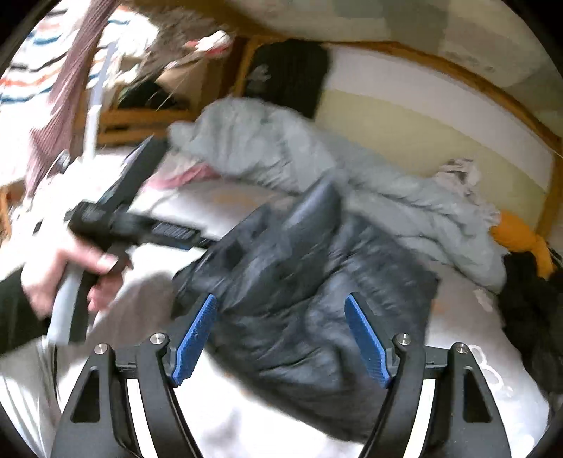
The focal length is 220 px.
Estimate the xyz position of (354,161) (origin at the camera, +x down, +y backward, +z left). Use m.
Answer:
(-0.291, -0.756, -0.277)

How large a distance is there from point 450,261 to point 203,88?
58.97 inches

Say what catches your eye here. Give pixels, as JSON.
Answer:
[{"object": "dark puffer jacket", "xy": [310, 303]}]

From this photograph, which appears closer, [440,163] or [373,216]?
[373,216]

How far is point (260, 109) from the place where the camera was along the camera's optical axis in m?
0.846

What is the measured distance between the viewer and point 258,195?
745mm

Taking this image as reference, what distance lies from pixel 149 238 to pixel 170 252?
8.80 inches

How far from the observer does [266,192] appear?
802 mm

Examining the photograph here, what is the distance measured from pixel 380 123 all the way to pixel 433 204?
1.814 ft

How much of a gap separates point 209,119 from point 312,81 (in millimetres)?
606

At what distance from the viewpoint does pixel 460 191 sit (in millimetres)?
653

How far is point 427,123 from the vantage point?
77.0 cm

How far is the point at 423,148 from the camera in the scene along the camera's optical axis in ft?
2.690

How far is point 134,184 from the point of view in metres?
0.156

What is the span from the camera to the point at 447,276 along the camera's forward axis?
547mm

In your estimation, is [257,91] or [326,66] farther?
[257,91]

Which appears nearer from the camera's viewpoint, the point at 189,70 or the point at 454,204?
the point at 454,204

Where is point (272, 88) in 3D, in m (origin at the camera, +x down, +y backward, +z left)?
(-0.848, -1.026, 0.048)
